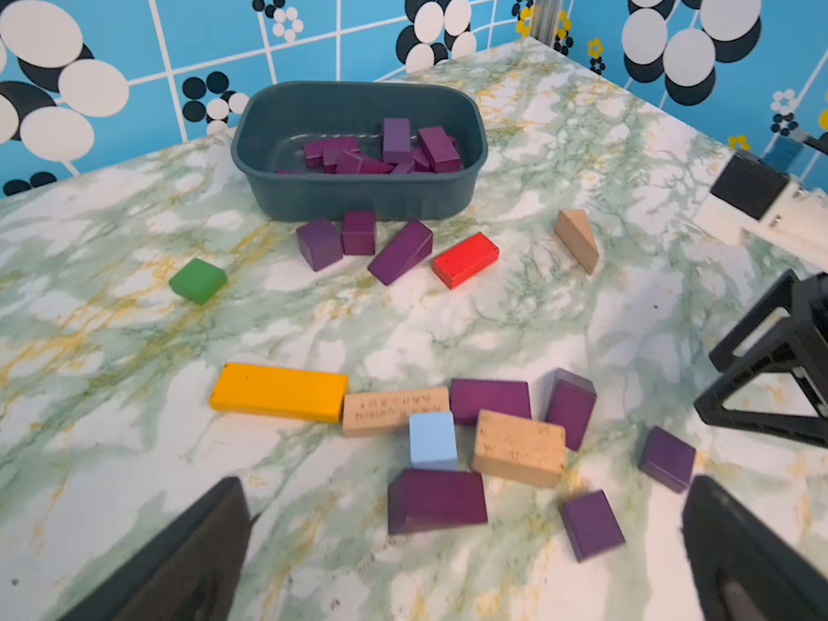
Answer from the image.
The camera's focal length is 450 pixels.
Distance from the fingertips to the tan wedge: 37 cm.
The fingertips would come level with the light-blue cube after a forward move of 15 cm.
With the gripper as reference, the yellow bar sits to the left.
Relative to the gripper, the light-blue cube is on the left.
